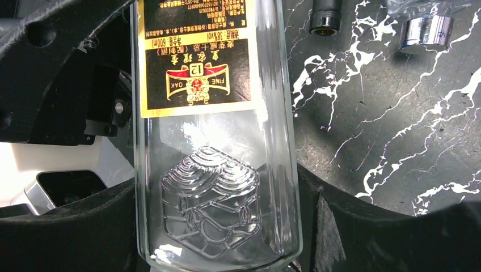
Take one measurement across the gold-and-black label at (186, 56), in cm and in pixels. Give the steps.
Actual span ≈ 4.7 cm
Edge pixels: (139, 59), (256, 53)
Apparent span = √((256 - 139)² + (59 - 53)²) = 117 px
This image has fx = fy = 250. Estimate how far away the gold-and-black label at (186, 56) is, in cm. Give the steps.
Distance = focal length × actual span / apparent span = 250 × 4.7 / 117 = 10.0 cm
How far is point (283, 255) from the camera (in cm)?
9.7
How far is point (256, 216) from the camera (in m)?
0.095
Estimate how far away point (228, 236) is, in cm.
9.4
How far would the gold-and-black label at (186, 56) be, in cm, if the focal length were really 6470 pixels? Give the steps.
Distance = focal length × actual span / apparent span = 6470 × 4.7 / 117 = 259.9 cm
